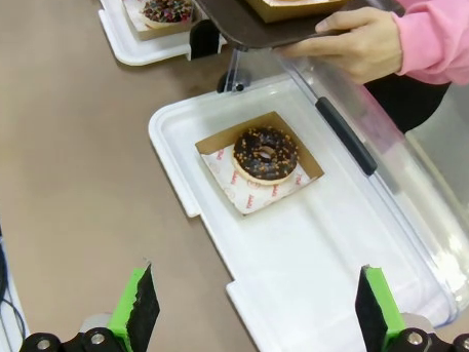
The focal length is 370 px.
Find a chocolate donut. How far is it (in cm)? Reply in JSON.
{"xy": [265, 154], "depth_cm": 52.6}
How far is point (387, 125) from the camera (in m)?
0.39
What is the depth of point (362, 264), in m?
0.49
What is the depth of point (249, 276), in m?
0.46
